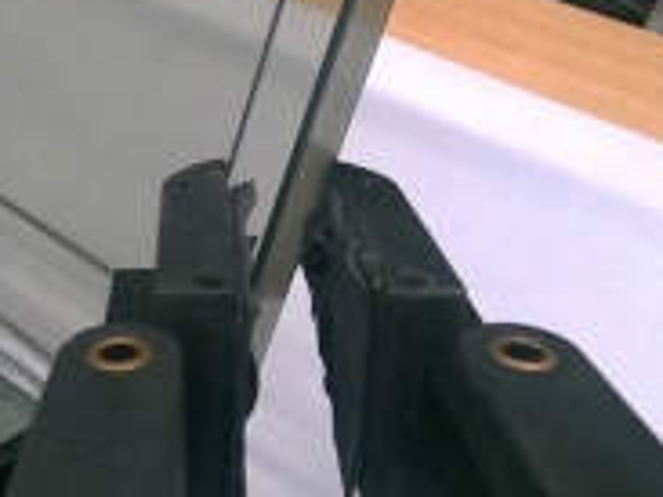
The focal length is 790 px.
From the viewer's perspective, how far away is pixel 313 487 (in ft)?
0.497

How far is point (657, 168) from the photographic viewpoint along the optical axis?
0.752ft

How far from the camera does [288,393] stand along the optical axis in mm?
164

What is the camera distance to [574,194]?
0.715 feet

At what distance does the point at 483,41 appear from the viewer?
301 mm

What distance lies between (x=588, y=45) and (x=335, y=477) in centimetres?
21.6

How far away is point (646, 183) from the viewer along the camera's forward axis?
225 millimetres

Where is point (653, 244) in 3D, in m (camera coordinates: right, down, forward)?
(0.078, -0.002, 0.208)

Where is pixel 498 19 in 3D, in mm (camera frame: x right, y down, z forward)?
(64, -89, 313)

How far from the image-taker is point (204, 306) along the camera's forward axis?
6.9 cm

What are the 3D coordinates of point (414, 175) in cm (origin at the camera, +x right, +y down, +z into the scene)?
(2.1, -2.0, 21.5)

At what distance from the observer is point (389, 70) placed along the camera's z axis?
0.808 ft

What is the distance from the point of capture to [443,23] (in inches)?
12.12
